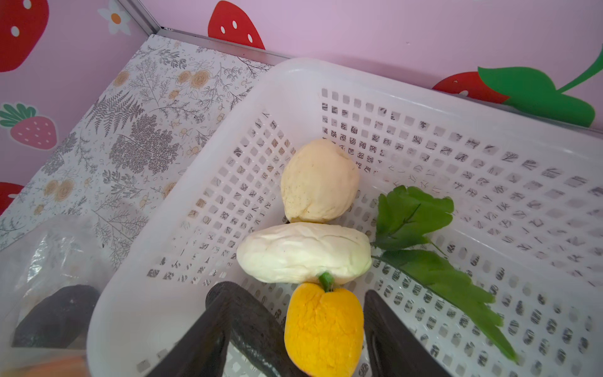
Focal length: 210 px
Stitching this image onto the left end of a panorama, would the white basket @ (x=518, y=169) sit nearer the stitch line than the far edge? Yes
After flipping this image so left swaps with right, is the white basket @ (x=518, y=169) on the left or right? Left
